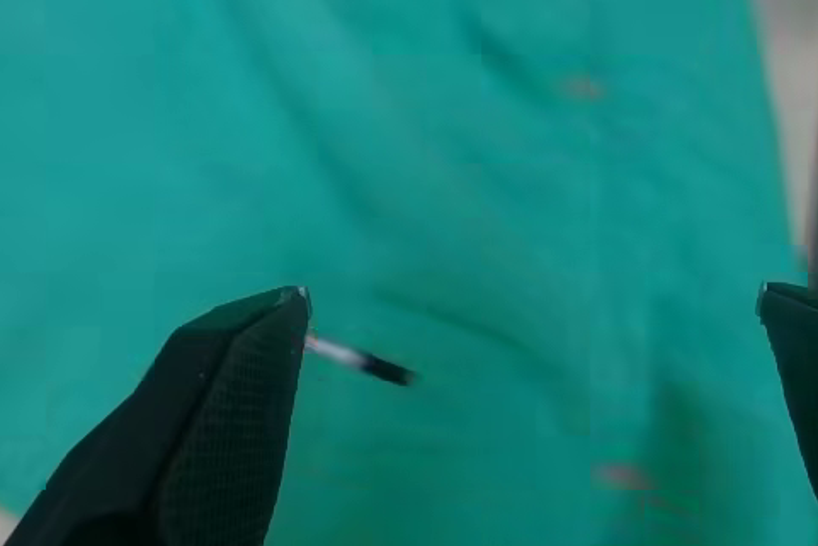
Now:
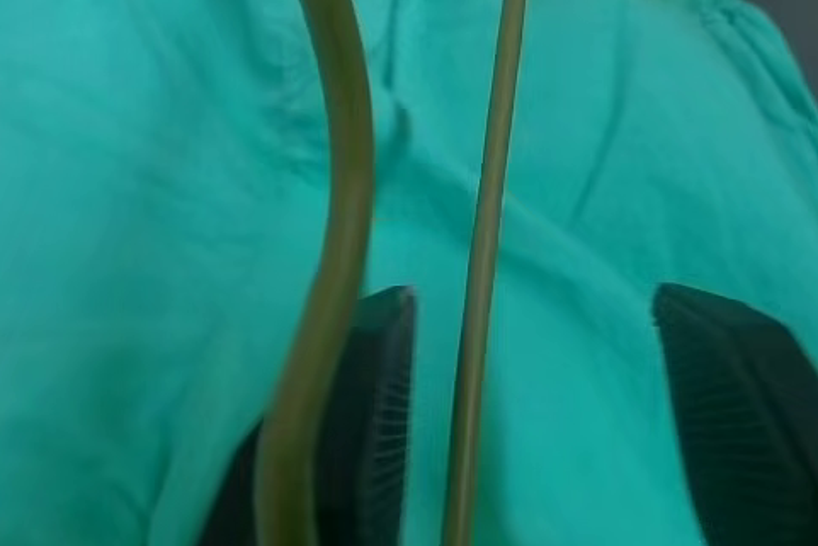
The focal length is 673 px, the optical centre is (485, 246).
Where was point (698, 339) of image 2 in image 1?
on the gripper
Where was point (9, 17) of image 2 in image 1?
out of view
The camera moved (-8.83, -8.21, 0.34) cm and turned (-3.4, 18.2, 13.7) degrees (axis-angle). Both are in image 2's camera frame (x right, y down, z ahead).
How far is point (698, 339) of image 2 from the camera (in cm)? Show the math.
Same point in image 1: it moves with the camera, so can't triangulate
Depth ~ 8.6 cm
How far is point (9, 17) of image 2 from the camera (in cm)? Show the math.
Same point in image 1: out of view, so can't triangulate
Depth ~ 17.3 cm
